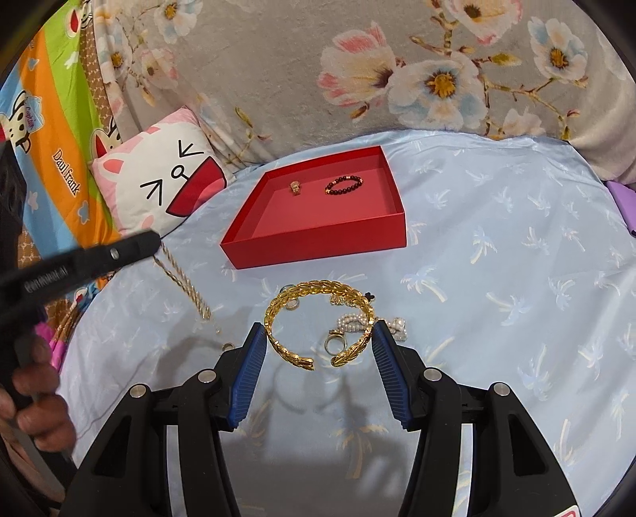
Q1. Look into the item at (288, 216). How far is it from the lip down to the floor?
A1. About 1.8 inches.

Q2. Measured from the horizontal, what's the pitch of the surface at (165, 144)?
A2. About 51°.

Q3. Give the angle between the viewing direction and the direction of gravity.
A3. About 51°.

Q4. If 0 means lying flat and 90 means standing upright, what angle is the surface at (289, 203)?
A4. About 3°.

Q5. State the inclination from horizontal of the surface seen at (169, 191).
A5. About 71°.

